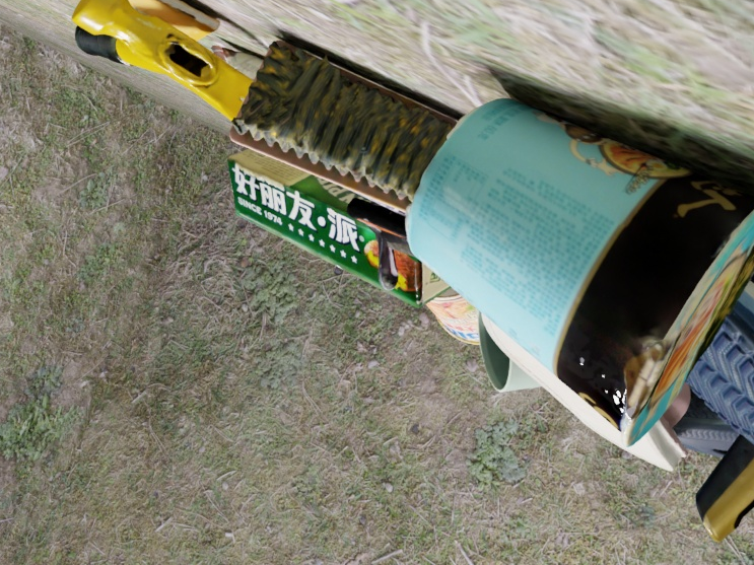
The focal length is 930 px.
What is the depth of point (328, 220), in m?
0.772
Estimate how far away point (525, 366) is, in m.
0.591
